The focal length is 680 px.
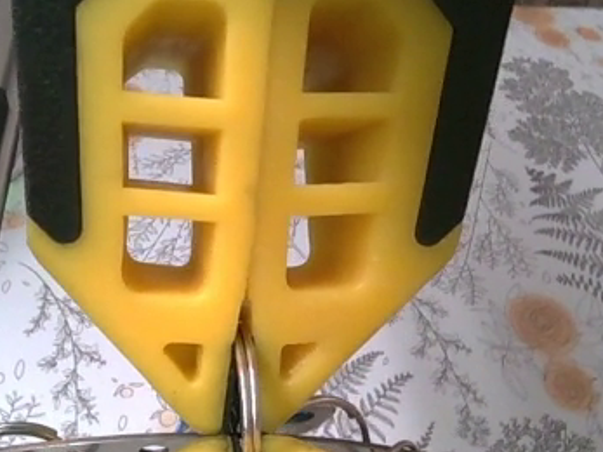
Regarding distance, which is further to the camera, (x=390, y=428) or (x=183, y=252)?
(x=183, y=252)

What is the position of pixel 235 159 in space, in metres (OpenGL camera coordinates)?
(-0.007, 0.007, -0.074)

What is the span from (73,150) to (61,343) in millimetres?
314

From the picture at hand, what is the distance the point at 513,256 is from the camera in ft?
1.462

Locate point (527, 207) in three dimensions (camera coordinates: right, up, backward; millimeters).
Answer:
(152, 13, -478)

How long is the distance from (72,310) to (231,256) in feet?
1.054

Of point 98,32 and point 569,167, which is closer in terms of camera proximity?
point 98,32

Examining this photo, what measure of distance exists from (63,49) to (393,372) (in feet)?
1.092

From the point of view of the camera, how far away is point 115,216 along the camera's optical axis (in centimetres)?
7.5

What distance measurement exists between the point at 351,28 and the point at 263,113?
0.050ft

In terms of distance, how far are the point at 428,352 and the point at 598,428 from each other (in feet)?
0.307

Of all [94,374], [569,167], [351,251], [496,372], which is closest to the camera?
[351,251]

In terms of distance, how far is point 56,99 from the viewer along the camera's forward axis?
0.224 ft

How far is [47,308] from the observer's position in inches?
14.59

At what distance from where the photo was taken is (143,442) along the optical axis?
10.0 cm

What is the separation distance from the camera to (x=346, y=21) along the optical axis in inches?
3.04

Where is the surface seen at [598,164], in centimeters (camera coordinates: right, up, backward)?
(21.7, 4.6, -52.0)

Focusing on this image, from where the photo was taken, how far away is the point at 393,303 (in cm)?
8.8

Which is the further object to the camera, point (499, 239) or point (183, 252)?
point (499, 239)

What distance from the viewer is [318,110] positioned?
75mm

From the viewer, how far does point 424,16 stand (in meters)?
0.074

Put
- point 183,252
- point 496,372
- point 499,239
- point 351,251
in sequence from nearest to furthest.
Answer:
1. point 351,251
2. point 496,372
3. point 183,252
4. point 499,239

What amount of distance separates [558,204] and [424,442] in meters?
0.215
